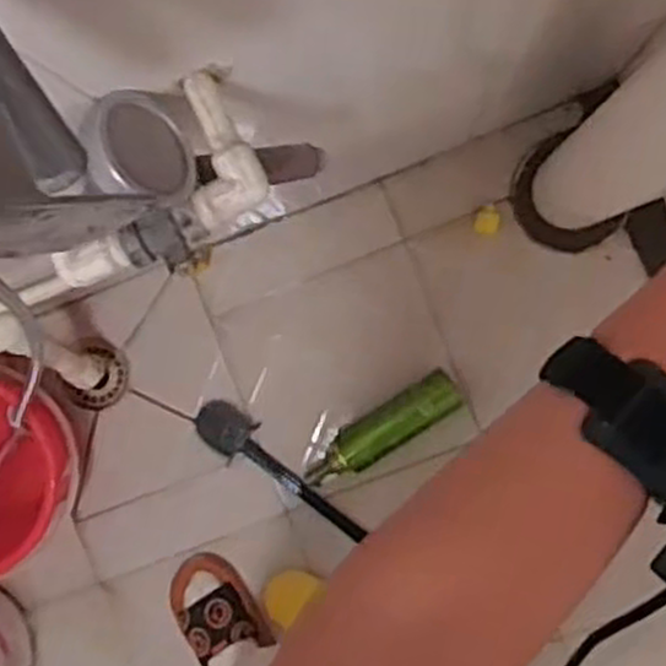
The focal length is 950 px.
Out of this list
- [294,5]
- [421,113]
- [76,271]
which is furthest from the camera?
[421,113]

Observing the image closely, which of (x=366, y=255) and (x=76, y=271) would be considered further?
(x=366, y=255)

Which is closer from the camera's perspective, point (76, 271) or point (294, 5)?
point (294, 5)

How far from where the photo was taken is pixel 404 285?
4.528 ft

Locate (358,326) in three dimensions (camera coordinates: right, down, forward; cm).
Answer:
(3.7, -0.9, 138.7)

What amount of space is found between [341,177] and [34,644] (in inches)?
31.29

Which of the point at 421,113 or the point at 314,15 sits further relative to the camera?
the point at 421,113

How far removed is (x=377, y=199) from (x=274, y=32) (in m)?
0.78

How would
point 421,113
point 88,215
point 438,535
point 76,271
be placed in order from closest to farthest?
point 88,215 → point 438,535 → point 76,271 → point 421,113

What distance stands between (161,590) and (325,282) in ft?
1.66

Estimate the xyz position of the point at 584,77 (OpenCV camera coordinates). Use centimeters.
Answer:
(33.6, -34.1, 127.5)

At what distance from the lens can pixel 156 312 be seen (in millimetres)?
1351

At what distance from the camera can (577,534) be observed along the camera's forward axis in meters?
0.36

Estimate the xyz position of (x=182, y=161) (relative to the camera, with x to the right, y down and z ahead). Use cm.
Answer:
(-9.9, -11.2, 62.2)

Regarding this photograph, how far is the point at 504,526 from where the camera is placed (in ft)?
1.15

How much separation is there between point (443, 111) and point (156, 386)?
560 millimetres

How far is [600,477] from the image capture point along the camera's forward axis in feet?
1.18

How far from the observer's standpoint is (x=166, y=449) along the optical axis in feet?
4.53

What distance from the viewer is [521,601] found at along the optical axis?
13.93 inches

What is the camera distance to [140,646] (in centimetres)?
137.7

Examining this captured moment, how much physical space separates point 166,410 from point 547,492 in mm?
1074

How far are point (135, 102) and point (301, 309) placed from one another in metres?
0.78

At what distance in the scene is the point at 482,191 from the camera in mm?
1352
